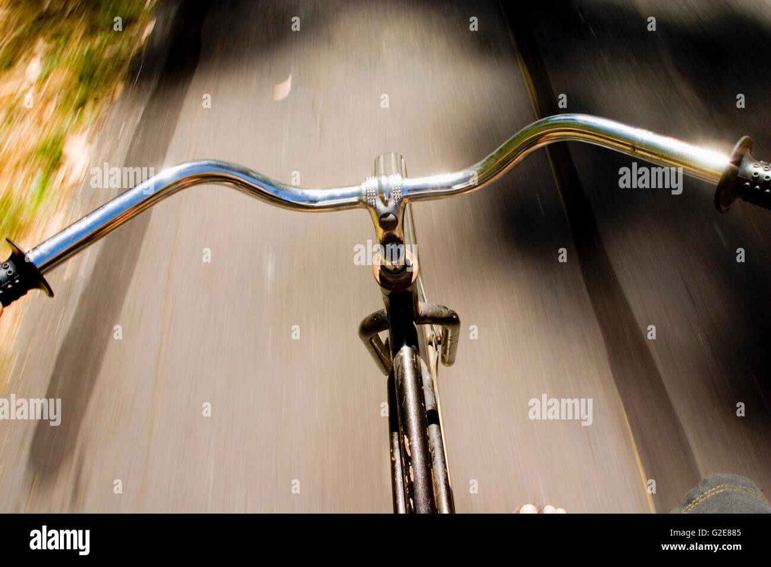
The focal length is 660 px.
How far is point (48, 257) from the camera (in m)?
0.398
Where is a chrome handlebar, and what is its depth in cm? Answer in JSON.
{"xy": [355, 195], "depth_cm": 46.8}
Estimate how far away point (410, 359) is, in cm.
50.6
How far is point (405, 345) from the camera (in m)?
0.514
